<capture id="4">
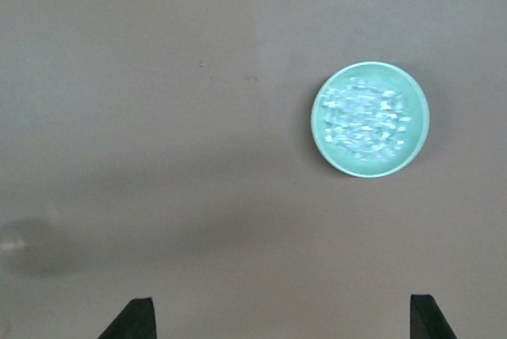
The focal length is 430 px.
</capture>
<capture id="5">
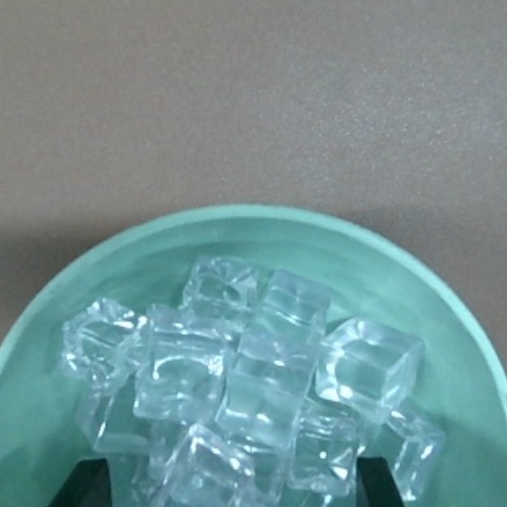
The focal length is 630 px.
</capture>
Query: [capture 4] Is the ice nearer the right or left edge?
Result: right
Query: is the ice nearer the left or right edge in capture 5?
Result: right
